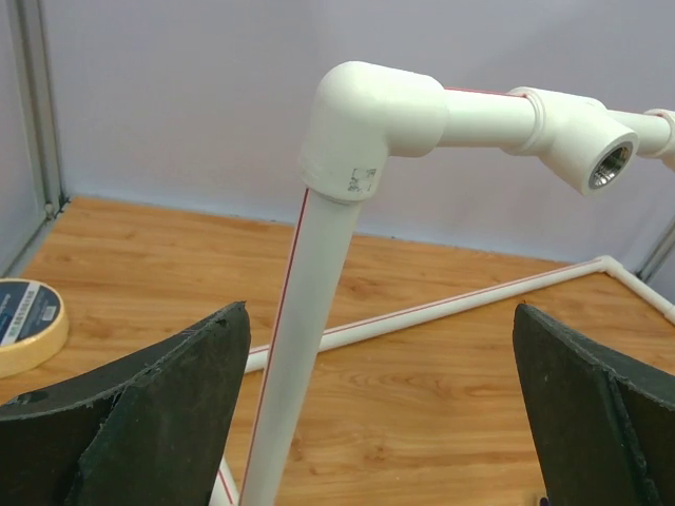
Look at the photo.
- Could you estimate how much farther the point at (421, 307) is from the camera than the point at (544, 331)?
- 54.0 centimeters
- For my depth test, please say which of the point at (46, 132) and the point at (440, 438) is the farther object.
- the point at (46, 132)
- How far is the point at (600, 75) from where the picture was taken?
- 72.3 centimeters
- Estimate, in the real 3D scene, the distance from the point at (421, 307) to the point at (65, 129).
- 57.8 centimeters
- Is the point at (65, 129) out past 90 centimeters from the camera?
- nope
